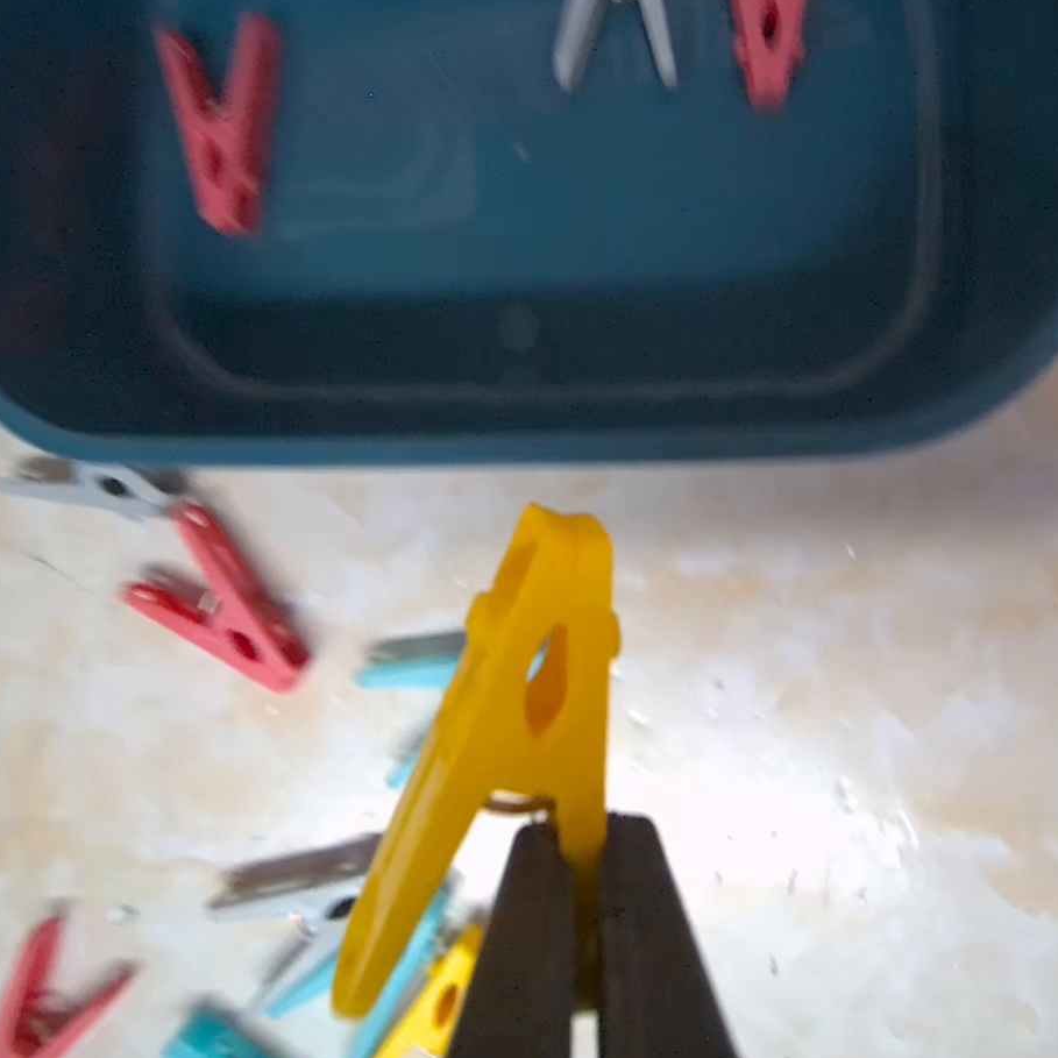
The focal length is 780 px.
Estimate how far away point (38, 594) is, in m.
0.236
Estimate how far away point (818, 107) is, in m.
0.208
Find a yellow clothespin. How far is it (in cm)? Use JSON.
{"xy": [541, 597], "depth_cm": 8.6}
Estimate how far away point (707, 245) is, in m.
0.210
